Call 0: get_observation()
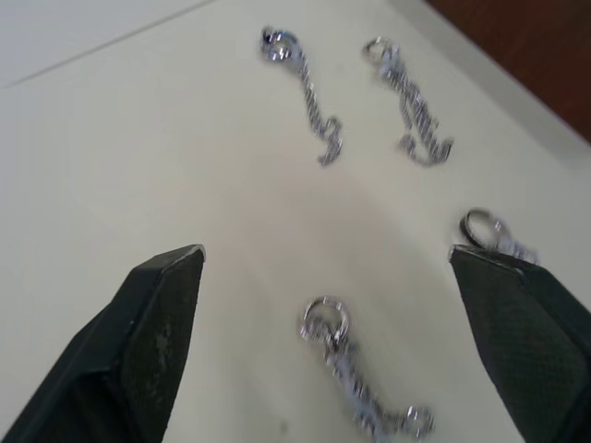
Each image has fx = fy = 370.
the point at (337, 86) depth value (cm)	21
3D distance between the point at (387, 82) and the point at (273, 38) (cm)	7
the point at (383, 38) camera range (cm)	22
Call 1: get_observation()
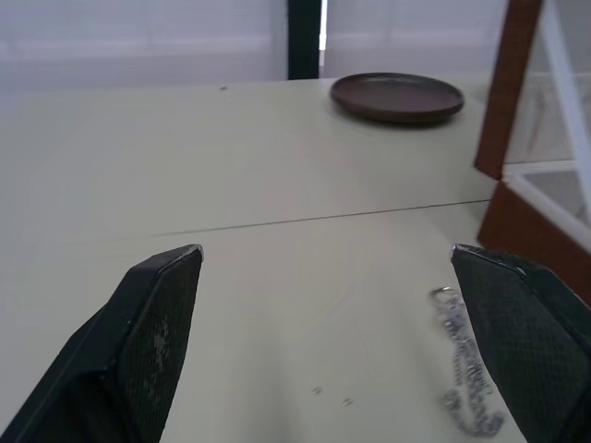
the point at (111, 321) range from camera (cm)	6
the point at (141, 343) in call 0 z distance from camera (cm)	6
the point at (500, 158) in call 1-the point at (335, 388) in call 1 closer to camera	point at (335, 388) in call 1
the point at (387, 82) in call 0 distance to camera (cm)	21
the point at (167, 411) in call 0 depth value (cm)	7
